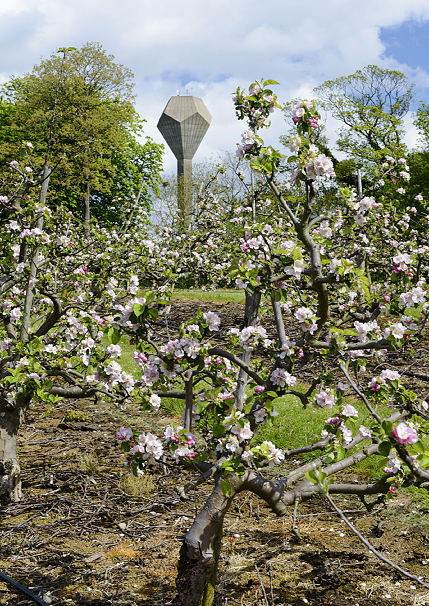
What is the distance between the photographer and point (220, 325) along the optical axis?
10.8m

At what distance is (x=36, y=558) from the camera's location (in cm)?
322

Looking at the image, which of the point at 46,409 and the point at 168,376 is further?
the point at 46,409

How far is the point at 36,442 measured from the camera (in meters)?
5.30

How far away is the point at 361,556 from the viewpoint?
3.16 m

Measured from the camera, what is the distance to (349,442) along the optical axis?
2.80 meters

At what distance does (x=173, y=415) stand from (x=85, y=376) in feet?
8.49

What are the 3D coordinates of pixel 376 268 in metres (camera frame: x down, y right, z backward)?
(-0.74, 3.49, -10.36)

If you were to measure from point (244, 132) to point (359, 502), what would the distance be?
3.17 metres

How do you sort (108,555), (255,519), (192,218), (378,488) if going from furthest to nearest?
(192,218) → (255,519) → (108,555) → (378,488)

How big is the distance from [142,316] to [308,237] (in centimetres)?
95

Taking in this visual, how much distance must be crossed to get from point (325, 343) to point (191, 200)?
90.5ft

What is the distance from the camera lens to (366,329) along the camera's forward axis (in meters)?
2.48

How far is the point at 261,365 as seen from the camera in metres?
2.91

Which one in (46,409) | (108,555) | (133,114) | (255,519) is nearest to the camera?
(108,555)

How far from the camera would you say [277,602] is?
8.85 feet

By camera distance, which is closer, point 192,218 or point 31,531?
point 31,531

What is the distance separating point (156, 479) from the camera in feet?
14.7

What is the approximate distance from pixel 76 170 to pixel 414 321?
928 inches

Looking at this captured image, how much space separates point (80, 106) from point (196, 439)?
73.0 ft

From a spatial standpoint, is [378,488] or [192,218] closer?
[378,488]

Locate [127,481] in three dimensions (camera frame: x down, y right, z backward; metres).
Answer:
(1.59, -0.78, -4.29)

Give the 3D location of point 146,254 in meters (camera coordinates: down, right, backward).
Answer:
(-0.78, -1.11, -7.81)
